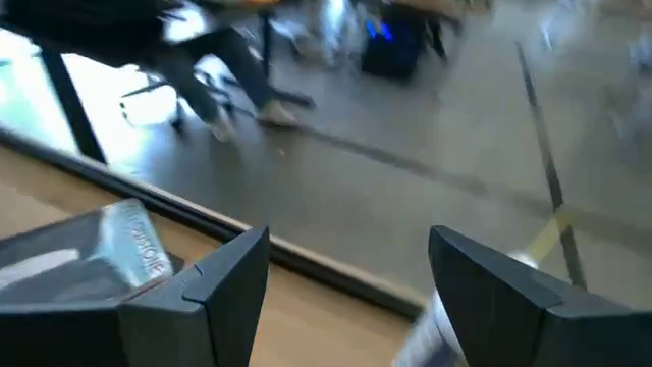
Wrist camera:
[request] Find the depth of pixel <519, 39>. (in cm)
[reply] 400.1 cm.
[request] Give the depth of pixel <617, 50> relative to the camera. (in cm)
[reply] 368.7 cm.
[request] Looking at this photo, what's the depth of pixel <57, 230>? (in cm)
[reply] 41.6 cm.
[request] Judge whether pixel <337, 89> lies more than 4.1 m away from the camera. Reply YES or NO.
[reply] NO.
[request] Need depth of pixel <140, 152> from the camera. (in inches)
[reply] 67.7 in.
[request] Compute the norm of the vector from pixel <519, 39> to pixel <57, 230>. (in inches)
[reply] 191.0 in.
